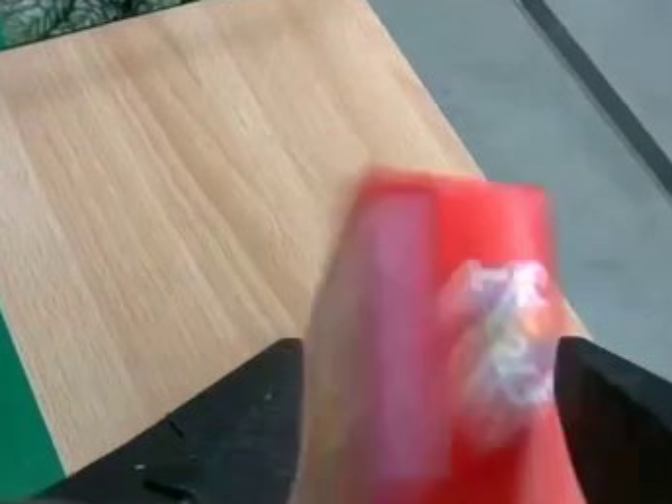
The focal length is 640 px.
(1) Camera-to-pixel x=524, y=53 range?
[A] 156.9 cm
[B] 267.7 cm
[C] 456.6 cm
Solution: A
(2) Out of pixel x=512, y=340 and pixel x=155, y=73, which is closer in?
[A] pixel x=155, y=73
[B] pixel x=512, y=340
Solution: B
(3) What's the distance to pixel x=630, y=211 from the camera position?
[A] 141.2 cm
[B] 650.5 cm
[C] 303.0 cm
Solution: A
(4) Can you tell how far pixel x=366, y=456 is from the camera?
[A] 38.0 cm
[B] 16.8 cm
[C] 25.3 cm
[D] 11.2 cm
Solution: D
(5) Quick one: pixel x=188, y=71 nearer the lens than pixel x=450, y=458?
[A] No
[B] Yes
Solution: A
(6) distance from pixel x=630, y=211 to pixel x=155, y=73?
[A] 422.9 cm
[B] 239.8 cm
[C] 745.8 cm
[D] 136.0 cm
Solution: D
(7) Any idea how far pixel x=188, y=71 is from pixel x=512, y=340?
[A] 4.5 cm
[B] 46.8 cm
[C] 21.4 cm
[D] 9.8 cm
Solution: C
